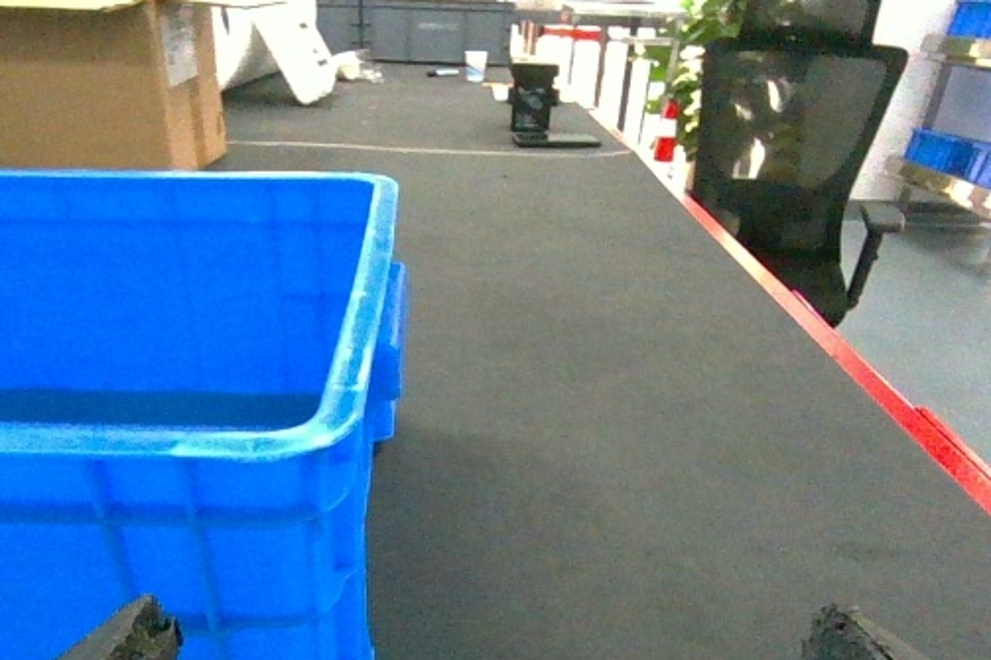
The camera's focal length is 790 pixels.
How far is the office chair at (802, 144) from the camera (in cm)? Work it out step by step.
Actual size ≈ 43.1 cm
Opposite edges: (700, 130), (866, 154)
Apparent size = √((866 - 700)² + (154 - 130)²) = 168 px
Depth = focal length × actual size / apparent size = 790 × 43.1 / 168 = 202.7 cm
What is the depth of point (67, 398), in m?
0.565
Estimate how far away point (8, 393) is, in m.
0.568
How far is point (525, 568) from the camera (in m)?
0.441
